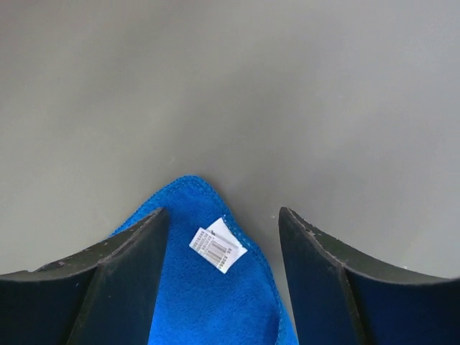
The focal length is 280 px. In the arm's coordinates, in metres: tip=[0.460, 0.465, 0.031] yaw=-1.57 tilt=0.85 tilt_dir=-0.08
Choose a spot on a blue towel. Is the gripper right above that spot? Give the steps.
Blue towel: at (210, 307)
Going straight down, the gripper lands at: (222, 212)
Error right in the image ≈ -0.007 m
Error up in the image ≈ -0.054 m
Image right, in the arm's axes = (cos(yaw), sin(yaw)) = (cos(-1.57), sin(-1.57)) = (0.001, -1.000)
Image up, in the arm's axes = (-sin(yaw), cos(yaw)) = (1.000, 0.001)
Move = error right × image right + error up × image up = -0.007 × (0.001, -1.000) + (-0.054) × (1.000, 0.001) = (-0.054, 0.007) m
Goal = tip + move = (0.460, 0.465) + (-0.054, 0.007) = (0.406, 0.472) m
Distance to move = √((-0.054)² + 0.007²) = 0.054 m
Lined up (within 0.02 m)? 0.054 ≥ 0.02, so no
